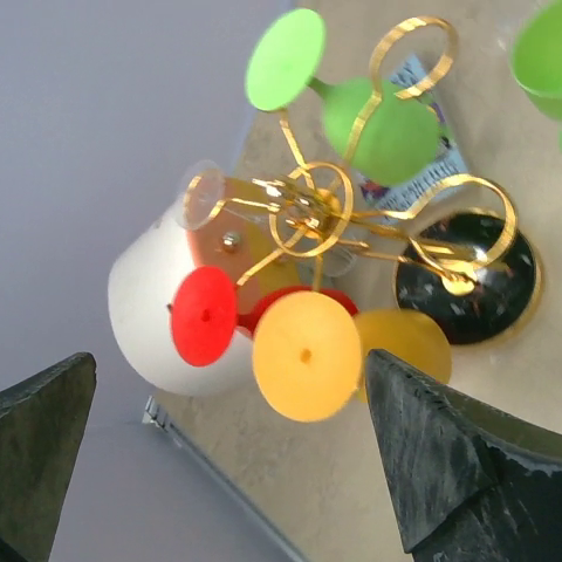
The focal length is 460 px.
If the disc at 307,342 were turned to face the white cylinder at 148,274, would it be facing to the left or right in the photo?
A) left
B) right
A) left

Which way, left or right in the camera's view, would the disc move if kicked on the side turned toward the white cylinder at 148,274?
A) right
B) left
A) right

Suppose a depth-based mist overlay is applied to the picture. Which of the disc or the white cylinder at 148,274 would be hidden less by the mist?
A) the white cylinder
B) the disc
B) the disc

